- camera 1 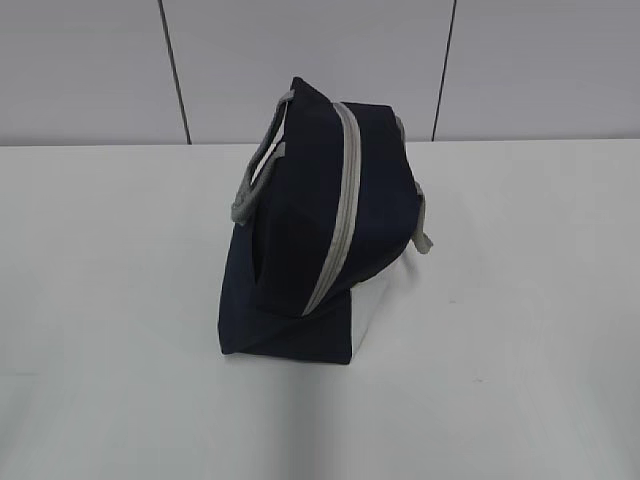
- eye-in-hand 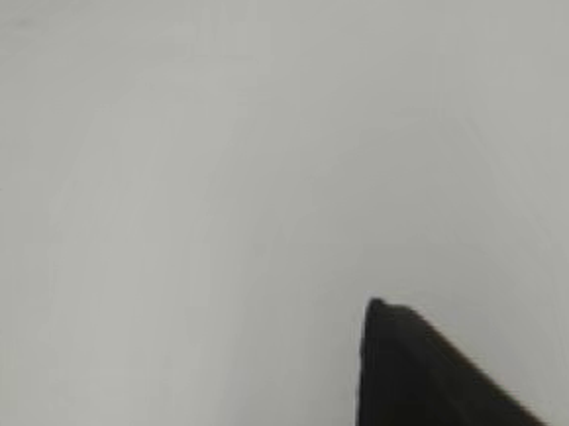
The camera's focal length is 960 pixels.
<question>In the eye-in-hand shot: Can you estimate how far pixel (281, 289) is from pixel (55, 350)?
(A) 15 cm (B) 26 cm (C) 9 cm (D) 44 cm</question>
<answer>C</answer>
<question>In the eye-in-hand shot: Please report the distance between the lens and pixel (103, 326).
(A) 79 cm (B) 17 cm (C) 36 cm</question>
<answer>C</answer>
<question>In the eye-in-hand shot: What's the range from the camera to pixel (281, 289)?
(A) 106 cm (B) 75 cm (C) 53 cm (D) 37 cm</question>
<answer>D</answer>
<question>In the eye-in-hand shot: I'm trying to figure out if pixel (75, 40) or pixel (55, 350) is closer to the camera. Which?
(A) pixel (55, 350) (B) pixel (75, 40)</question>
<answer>A</answer>
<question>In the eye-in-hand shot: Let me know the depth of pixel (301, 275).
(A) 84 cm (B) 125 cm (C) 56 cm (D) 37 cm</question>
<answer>D</answer>
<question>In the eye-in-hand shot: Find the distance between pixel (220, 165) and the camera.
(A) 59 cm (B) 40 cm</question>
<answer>B</answer>
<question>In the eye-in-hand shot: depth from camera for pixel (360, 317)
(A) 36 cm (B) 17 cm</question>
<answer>A</answer>
